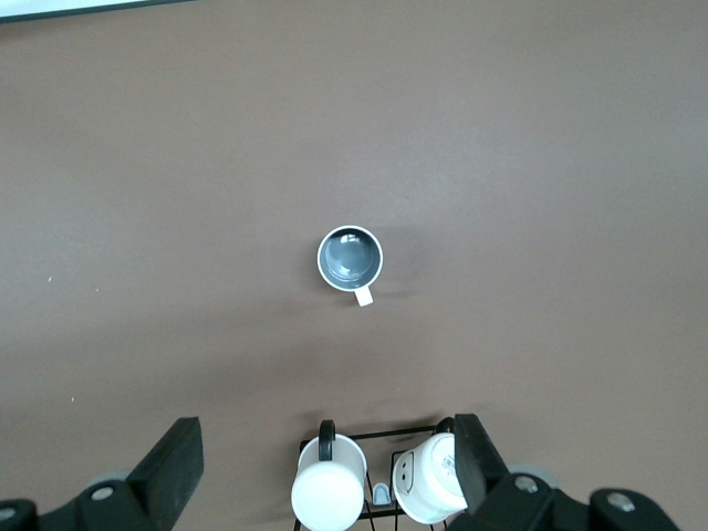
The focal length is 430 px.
- Let's figure out how wide the cup at (350, 254) is.
- 0.090 metres.
- How far away from the viewer does the cup at (350, 254) sit?
- 0.621 metres.
